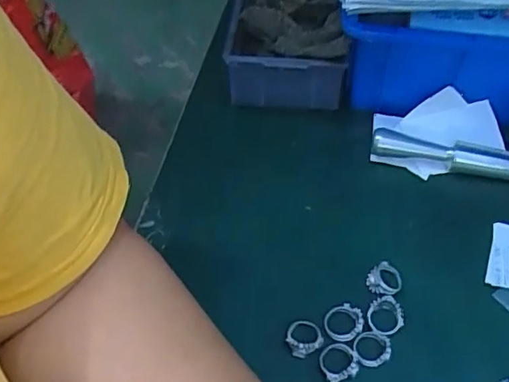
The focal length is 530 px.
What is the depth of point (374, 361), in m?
0.312
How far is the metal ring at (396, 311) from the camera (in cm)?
33.0
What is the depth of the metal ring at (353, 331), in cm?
32.3
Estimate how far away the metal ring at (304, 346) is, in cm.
31.9
